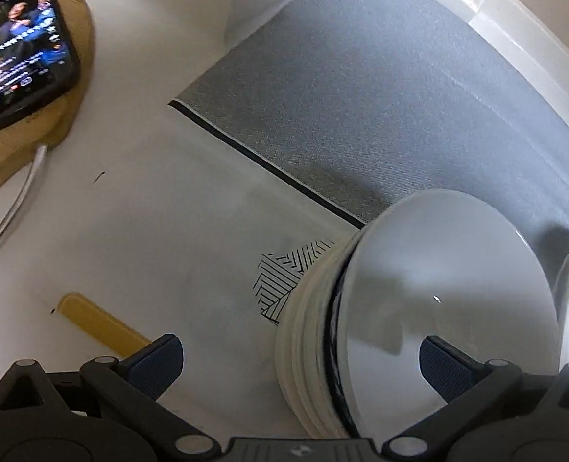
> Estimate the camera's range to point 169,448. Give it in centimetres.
about 5.7 centimetres
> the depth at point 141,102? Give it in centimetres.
about 19.7 centimetres
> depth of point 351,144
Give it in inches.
about 8.7 inches
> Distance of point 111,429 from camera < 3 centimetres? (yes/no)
no
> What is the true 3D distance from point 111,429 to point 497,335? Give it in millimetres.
about 170 millimetres
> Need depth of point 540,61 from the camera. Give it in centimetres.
about 34.0 centimetres
